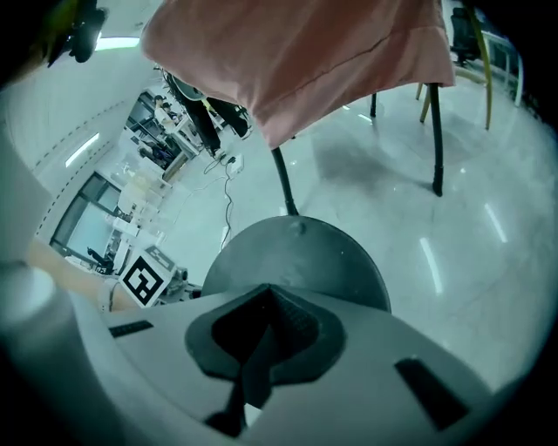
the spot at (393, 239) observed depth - 0.267 meters.
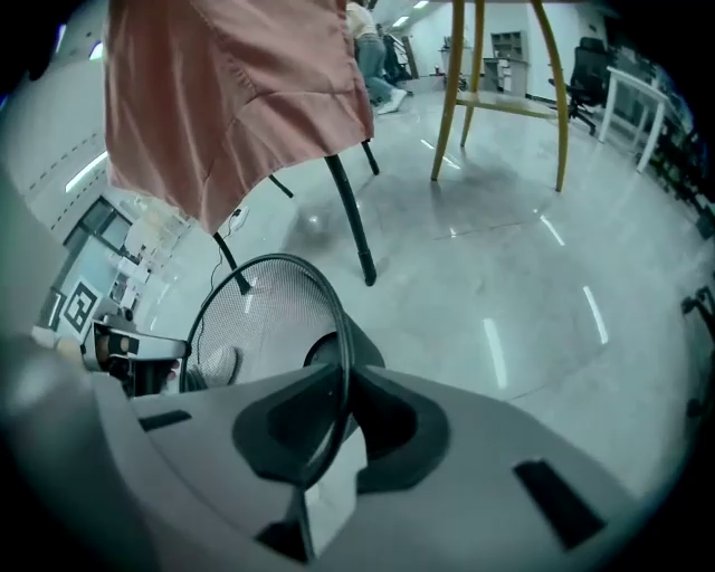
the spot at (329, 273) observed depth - 0.469 meters.
